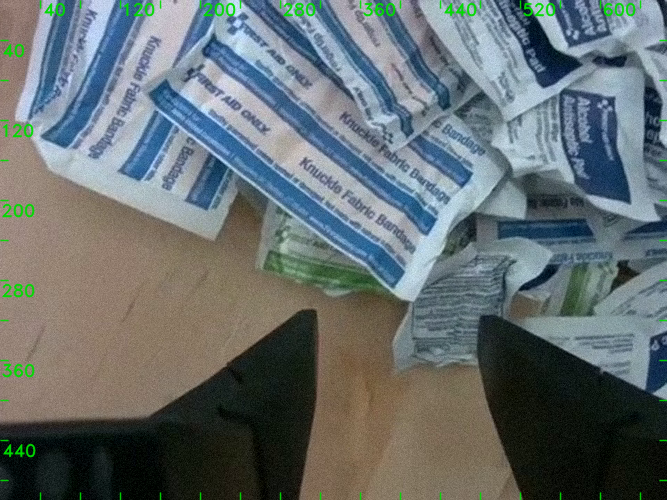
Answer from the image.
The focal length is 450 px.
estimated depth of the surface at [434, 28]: 12.3 cm
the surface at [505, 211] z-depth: 12.7 cm
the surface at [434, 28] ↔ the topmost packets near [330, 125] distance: 4.0 cm
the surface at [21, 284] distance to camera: 12.6 cm
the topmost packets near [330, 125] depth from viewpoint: 12.1 cm
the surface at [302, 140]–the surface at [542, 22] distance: 8.1 cm
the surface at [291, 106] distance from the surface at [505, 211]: 6.7 cm
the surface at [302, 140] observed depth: 11.9 cm
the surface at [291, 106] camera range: 11.9 cm
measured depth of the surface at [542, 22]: 13.0 cm
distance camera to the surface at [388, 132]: 12.3 cm
